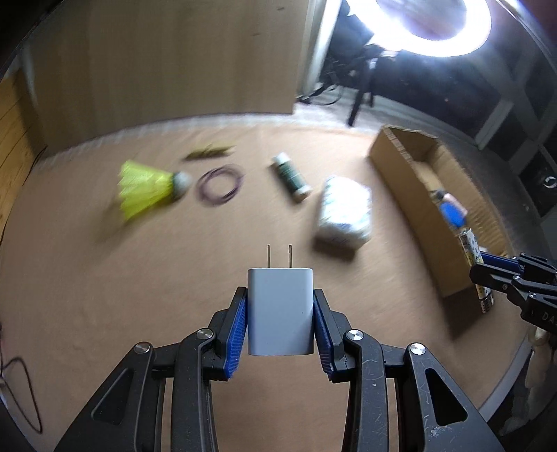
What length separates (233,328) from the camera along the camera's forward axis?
3.30 inches

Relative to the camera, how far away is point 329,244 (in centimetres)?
22.3

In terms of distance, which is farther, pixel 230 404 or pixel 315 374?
pixel 315 374

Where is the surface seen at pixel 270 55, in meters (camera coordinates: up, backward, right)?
(0.297, -0.256, -0.015)

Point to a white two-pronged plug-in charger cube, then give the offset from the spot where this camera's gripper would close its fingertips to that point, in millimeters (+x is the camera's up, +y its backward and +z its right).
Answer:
(279, 315), offset (-4, 30, 0)

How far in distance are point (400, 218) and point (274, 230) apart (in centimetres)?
17.6

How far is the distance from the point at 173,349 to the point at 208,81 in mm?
371

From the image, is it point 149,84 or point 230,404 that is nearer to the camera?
point 230,404

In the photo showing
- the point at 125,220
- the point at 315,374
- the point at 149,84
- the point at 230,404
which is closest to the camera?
the point at 230,404

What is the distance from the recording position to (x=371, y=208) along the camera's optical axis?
25.9 centimetres

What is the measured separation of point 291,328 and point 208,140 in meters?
0.284

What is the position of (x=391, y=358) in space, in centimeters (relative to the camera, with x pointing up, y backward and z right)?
(-4.8, -6.6, 4.4)

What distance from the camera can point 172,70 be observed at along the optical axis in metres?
0.236

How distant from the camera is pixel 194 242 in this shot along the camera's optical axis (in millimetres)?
201

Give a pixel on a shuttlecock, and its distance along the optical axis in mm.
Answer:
(146, 188), 181 mm

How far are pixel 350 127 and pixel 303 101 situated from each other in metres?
0.116

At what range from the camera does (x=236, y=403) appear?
0.135 metres

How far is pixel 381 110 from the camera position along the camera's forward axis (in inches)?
18.09

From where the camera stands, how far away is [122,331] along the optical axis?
0.475ft
